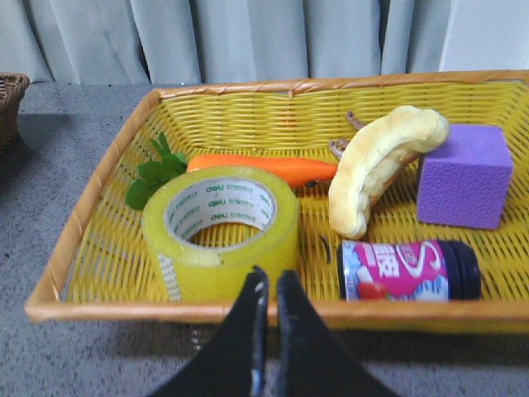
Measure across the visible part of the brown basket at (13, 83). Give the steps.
Real span ≈ 7.8 cm
Edges: (14, 74), (14, 139)
Span in pixels = 139 − 74 = 65 px
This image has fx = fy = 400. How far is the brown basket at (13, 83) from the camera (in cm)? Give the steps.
Depth = focal length × real span / span in pixels = 400 × 7.8 / 65 = 48.0 cm
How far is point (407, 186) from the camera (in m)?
0.38
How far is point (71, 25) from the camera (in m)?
0.56
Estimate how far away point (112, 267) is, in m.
0.28
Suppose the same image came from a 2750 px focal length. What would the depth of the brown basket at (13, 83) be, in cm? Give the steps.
Depth = focal length × real span / span in pixels = 2750 × 7.8 / 65 = 330.0 cm
